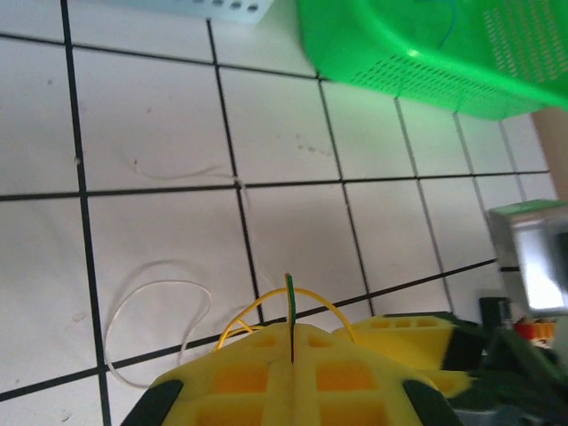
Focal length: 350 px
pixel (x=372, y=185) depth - 0.325 m
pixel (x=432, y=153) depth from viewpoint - 0.382 m
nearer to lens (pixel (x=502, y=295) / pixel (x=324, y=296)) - Pixel (x=324, y=296)
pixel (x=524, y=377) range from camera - 0.130 m
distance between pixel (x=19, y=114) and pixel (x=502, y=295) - 0.458 m
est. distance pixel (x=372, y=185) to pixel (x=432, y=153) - 0.107 m
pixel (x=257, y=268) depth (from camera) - 0.250 m
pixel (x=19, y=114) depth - 0.201 m
